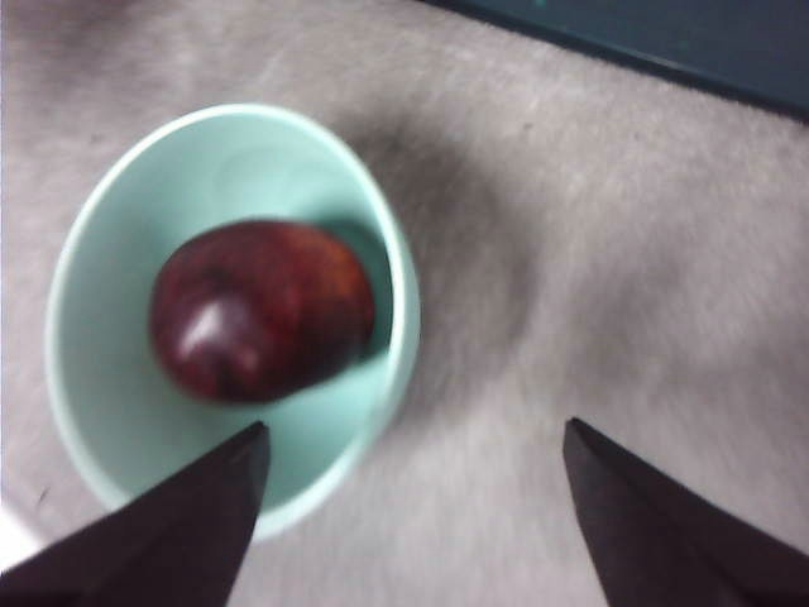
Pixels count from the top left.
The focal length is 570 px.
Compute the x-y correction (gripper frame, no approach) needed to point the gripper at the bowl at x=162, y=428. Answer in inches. 3.2 inches to the left / 1.2 inches down.
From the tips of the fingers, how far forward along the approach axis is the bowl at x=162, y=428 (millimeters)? 51 millimeters.
